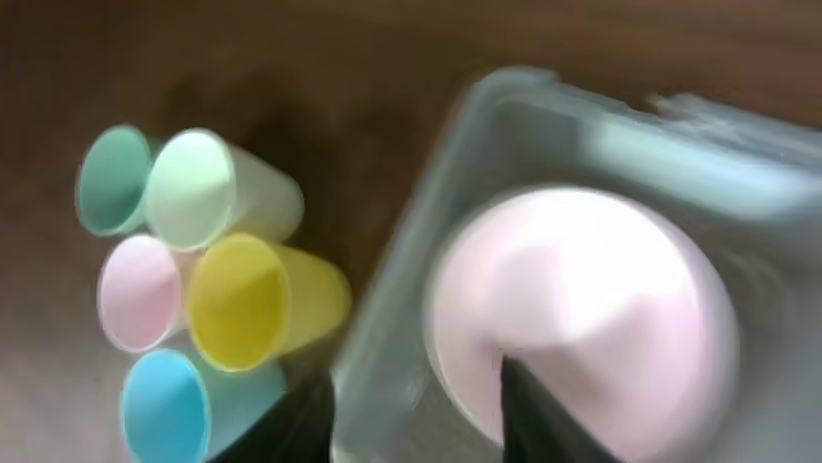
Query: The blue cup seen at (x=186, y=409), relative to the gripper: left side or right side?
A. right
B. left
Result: B. left
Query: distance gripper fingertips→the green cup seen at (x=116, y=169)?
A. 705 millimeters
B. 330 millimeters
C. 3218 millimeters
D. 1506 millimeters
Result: B. 330 millimeters
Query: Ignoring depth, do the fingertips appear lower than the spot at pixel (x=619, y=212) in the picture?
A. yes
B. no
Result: A. yes
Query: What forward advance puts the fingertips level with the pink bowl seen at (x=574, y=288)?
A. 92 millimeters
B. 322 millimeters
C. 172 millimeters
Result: A. 92 millimeters
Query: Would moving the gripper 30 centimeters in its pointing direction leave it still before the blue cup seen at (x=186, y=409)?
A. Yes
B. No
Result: B. No
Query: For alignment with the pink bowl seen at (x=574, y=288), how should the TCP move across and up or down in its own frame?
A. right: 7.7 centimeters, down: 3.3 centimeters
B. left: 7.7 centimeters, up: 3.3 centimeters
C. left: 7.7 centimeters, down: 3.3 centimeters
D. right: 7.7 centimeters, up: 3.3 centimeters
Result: A. right: 7.7 centimeters, down: 3.3 centimeters
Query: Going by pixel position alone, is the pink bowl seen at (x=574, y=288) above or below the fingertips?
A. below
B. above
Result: B. above
